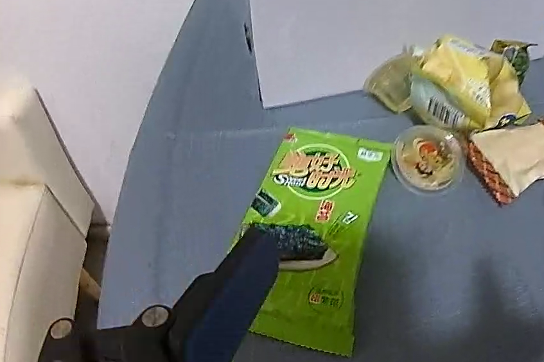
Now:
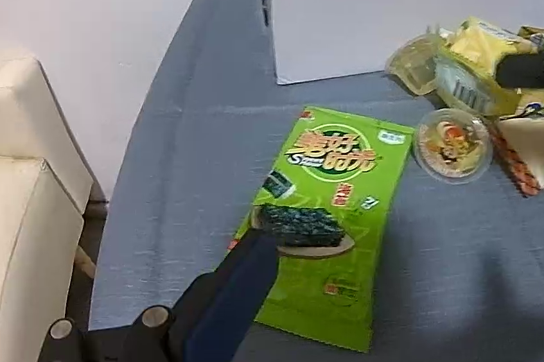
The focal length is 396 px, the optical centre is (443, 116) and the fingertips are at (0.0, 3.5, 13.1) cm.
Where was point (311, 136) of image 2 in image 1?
[295, 156]
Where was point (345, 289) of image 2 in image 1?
[329, 298]
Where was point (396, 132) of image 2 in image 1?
[374, 149]
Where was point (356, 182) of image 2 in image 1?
[337, 199]
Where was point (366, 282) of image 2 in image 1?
[348, 291]
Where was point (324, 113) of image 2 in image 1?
[307, 135]
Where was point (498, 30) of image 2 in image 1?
[469, 46]
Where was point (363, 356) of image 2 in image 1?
[347, 360]
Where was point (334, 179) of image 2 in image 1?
[317, 196]
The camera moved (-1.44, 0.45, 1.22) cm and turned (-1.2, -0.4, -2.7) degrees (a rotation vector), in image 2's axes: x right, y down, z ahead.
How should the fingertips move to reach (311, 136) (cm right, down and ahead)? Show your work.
Match in image 1: (295, 156)
Lens distortion: too large to triangulate
Estimated depth ≈ 22.7 cm
Right of the camera ≈ -7.8 cm
Down from the camera ≈ 1.2 cm
From the fingertips = (right, down, depth) − fingertips = (-7.8, 1.2, 22.7) − (0.0, 3.5, 13.1) = (-7.8, -2.3, 9.6) cm
Would closing now pinch that exact spot? no
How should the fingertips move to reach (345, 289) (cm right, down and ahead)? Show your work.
Match in image 1: (329, 298)
Lens distortion: too large to triangulate
Estimated depth ≈ 16.2 cm
Right of the camera ≈ -4.4 cm
Down from the camera ≈ 7.7 cm
From the fingertips = (right, down, depth) − fingertips = (-4.4, 7.7, 16.2) − (0.0, 3.5, 13.1) = (-4.4, 4.2, 3.1) cm
Would closing now pinch that exact spot? no
